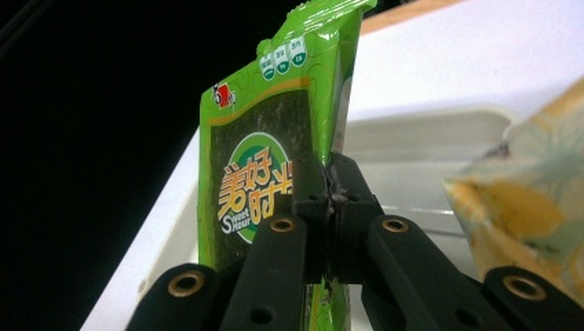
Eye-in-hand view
Say the depth of the tray at (x=413, y=138).
(A) 14.3 inches
(B) 8.7 inches
(C) 23.5 inches
(D) 5.3 inches
Answer: B
What's the distance from my viewpoint to pixel (x=221, y=193)?
(A) 6.5 inches
(B) 12.1 inches
(C) 42.8 inches
(D) 22.8 inches
Answer: A
Answer this for the image: the packet at (x=255, y=186) closer to the camera than pixel (x=55, y=138)?
(A) No
(B) Yes
Answer: B
Guess how far pixel (x=244, y=203) is from the lens.
(A) 5.6 inches
(B) 10.6 inches
Answer: A
Quick one: depth of pixel (x=37, y=262)?
(A) 13.6 inches
(B) 32.0 inches
(C) 49.1 inches
(D) 20.8 inches
Answer: B
Let me know the depth of pixel (x=459, y=127).
(A) 34.6 inches
(B) 7.6 inches
(C) 20.9 inches
(D) 12.6 inches
Answer: B
